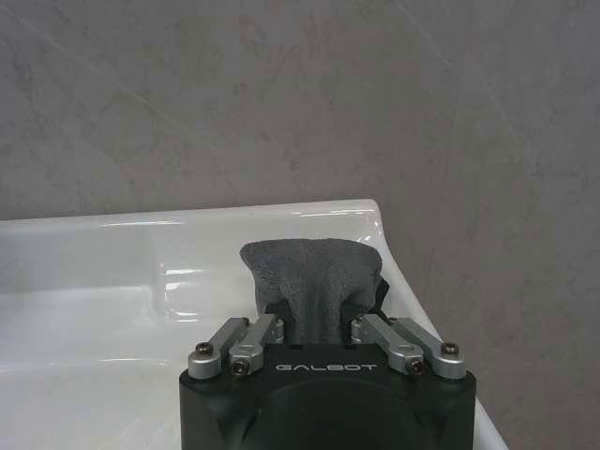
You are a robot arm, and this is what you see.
Prompt: Depth reading at the spot at (453, 288)?
Response: 426 mm

Prompt: Depth-wise, the spot at (278, 128) or the spot at (503, 334): which comes first?
Response: the spot at (278, 128)

Prompt: Compare the spot at (557, 123) with the spot at (63, 347): which one is closer to the camera?
Response: the spot at (63, 347)

Prompt: Can you tell if the spot at (50, 63) is more than 400 mm away from the camera? (yes/no)
Response: no

Prompt: In this photo, does the spot at (181, 91) lie less than 700 mm from the point the shot was taken from? (yes/no)
Response: yes

